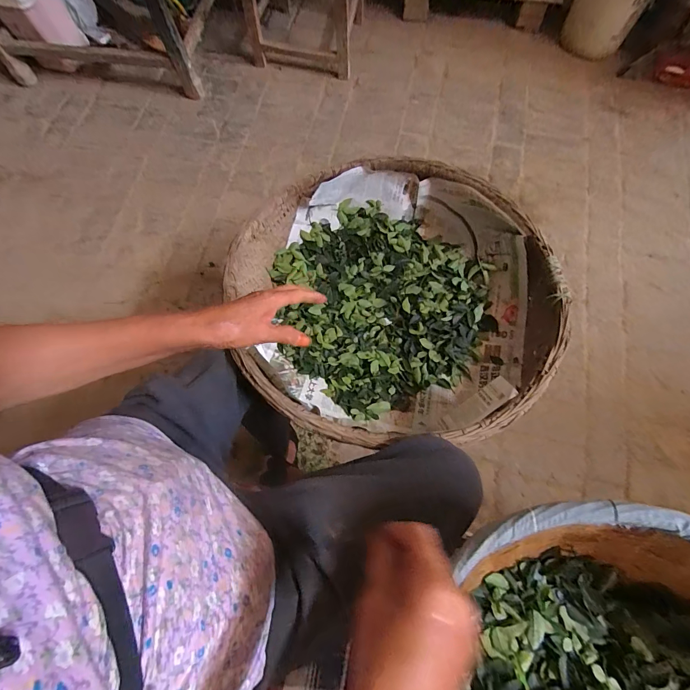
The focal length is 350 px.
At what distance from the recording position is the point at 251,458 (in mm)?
974

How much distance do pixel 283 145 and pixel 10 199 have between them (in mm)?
1122

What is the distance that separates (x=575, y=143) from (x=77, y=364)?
70.00 inches

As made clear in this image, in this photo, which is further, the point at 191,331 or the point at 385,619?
the point at 191,331

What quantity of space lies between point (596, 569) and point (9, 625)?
0.511 meters

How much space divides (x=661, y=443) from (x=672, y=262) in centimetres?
63.3

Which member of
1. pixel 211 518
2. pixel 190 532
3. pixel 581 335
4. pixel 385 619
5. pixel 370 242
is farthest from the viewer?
pixel 581 335

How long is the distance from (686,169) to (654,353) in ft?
2.787

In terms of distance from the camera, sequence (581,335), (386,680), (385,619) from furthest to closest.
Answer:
(581,335), (385,619), (386,680)

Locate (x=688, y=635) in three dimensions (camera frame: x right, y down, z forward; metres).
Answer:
(0.350, 0.296, 0.358)

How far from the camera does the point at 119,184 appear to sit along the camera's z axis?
1.394m

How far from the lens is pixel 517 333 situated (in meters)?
0.697

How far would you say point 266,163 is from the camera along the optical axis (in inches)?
54.83

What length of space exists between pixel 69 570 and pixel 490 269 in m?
0.760

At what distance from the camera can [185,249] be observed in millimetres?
1316

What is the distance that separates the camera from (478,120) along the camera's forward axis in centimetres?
142.5

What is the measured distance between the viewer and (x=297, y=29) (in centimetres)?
166.2

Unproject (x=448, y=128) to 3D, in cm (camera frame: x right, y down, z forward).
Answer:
(41.8, -87.0, 141.2)

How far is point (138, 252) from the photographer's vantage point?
130.9 centimetres

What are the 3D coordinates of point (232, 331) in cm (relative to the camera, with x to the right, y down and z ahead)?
(-11.1, -1.3, 34.7)

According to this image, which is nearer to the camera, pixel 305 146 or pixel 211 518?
pixel 211 518

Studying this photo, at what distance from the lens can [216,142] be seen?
1391 millimetres

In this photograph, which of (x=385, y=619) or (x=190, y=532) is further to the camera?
(x=190, y=532)
